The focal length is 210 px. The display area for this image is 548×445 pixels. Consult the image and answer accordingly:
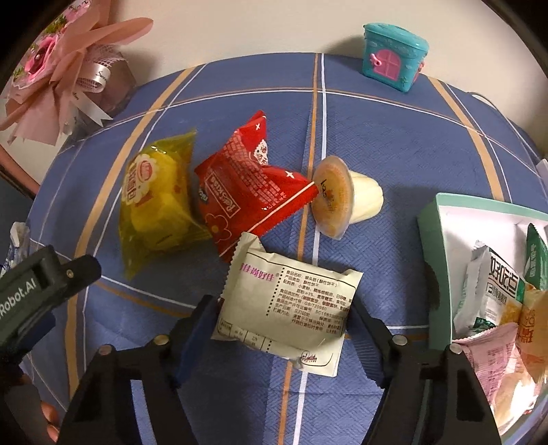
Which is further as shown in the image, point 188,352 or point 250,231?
point 250,231

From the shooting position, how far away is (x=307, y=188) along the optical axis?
103mm

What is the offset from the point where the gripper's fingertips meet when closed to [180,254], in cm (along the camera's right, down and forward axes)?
(-6.9, -2.7, 0.8)

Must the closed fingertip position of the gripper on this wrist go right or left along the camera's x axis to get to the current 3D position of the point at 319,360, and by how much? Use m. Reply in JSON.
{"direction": "right", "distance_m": 0.021}

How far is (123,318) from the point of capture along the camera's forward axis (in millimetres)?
124

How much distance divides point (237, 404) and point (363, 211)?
139mm

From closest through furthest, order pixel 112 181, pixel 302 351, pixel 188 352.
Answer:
pixel 188 352
pixel 302 351
pixel 112 181

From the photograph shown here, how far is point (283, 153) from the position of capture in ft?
0.51

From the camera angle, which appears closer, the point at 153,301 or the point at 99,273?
the point at 99,273

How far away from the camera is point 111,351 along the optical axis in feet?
0.19

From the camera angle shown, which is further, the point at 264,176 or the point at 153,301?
the point at 153,301

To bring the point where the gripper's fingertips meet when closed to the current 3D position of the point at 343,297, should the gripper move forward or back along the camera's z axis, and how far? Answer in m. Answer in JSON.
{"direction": "back", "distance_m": 0.028}

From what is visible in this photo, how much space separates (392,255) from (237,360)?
0.12m

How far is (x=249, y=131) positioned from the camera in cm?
12.1

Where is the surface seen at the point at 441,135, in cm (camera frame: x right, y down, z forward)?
(17.8, -11.4, 15.4)

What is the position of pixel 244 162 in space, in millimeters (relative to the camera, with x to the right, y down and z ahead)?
(-17, -41, 104)

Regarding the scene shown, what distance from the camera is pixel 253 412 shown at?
9.7 cm

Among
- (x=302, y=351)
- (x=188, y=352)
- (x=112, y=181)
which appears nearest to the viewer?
(x=188, y=352)

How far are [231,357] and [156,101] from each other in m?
0.35

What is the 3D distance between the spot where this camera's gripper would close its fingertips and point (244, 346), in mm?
37

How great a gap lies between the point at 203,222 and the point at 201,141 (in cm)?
9.9

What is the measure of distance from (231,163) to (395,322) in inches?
5.26

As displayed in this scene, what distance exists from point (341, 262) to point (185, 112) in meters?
0.23

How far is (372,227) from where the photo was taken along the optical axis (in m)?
0.13

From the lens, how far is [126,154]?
7.51 inches

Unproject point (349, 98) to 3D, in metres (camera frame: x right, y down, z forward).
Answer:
(0.078, -0.154, 0.179)

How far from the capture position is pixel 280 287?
105mm
